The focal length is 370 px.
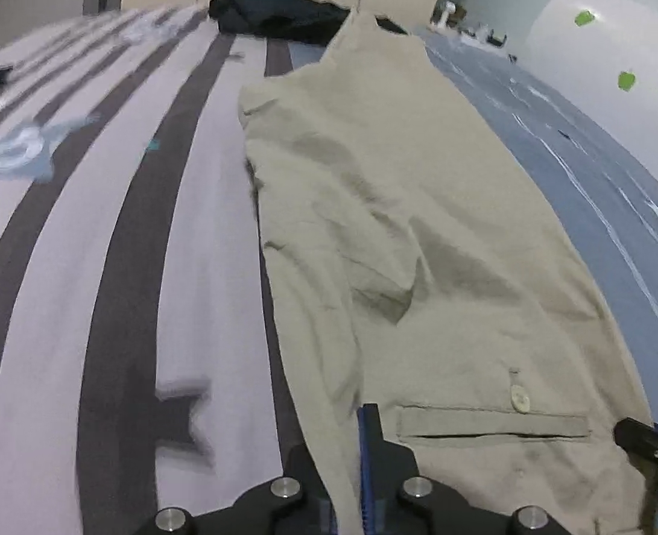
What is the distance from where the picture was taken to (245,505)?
0.064 m

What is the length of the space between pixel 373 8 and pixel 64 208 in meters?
1.878

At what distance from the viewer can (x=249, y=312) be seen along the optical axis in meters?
0.196

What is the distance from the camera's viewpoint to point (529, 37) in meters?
1.252

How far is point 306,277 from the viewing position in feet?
0.510

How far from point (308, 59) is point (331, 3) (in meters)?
0.407

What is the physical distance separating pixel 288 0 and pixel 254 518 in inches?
36.87

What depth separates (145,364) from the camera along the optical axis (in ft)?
0.536

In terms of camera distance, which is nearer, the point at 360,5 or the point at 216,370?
the point at 216,370

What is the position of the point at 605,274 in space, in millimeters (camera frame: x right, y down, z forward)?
(278, -2, 298)

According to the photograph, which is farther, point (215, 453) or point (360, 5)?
point (360, 5)

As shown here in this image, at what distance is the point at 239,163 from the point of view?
0.298 metres

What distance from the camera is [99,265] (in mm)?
199

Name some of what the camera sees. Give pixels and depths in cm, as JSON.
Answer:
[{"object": "buttoned back pocket", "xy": [493, 424], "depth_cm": 12.9}]

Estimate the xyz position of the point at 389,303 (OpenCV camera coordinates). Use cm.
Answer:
(2.6, 1.6, 16.0)

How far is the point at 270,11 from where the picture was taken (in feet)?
2.038

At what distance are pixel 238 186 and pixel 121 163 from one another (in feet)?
0.372

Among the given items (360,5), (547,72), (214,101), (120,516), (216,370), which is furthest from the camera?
(360,5)
